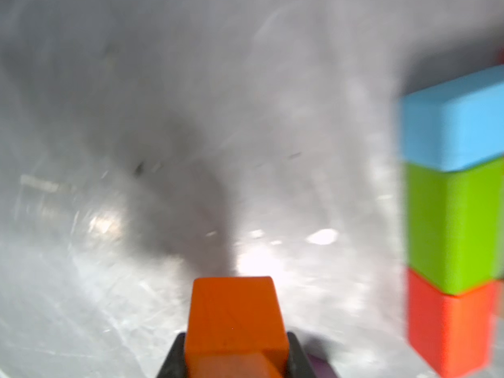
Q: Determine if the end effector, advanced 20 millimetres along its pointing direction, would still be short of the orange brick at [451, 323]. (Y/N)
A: Y
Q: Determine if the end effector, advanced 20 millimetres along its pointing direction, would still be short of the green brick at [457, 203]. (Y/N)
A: Y
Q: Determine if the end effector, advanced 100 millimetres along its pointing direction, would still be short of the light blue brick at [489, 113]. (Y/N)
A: N
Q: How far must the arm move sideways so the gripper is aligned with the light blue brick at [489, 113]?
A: 9.6 centimetres right
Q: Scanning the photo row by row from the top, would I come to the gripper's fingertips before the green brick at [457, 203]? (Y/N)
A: N
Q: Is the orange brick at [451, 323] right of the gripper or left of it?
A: right
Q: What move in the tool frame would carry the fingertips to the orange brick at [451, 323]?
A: 10.6 centimetres right; 3.2 centimetres down; 3.3 centimetres forward
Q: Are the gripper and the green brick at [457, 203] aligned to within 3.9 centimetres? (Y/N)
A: N
